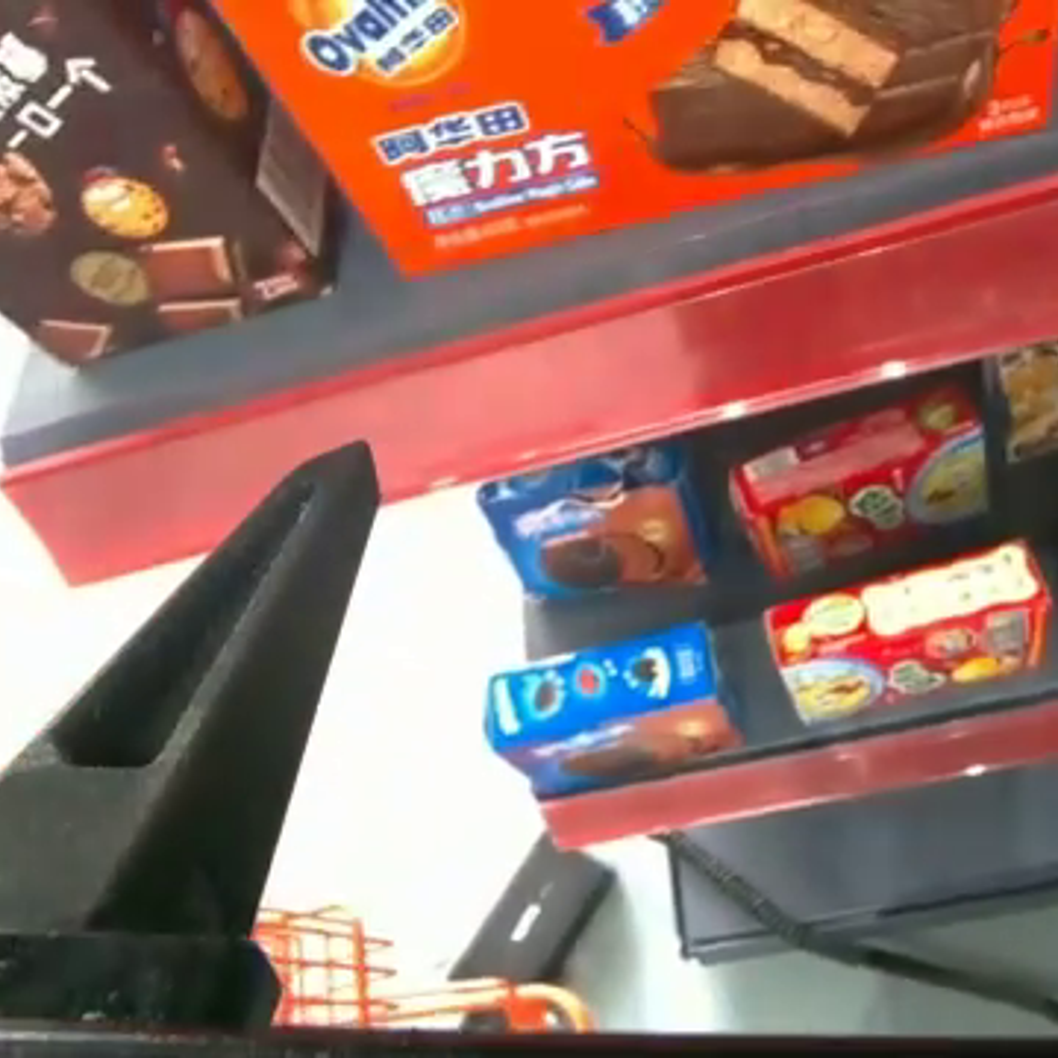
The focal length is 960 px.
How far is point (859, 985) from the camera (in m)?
1.034
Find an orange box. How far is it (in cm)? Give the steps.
Location: (524, 121)
Edges: (307, 136), (1000, 136)
Span in the image = 1000 - 307 = 693 px
Physical span ~ 15.1 cm
Distance from the camera = focal length * physical span / span in the image = 960 * 15.1 / 693 = 20.9 cm
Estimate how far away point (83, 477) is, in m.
0.241
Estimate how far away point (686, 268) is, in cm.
22.1
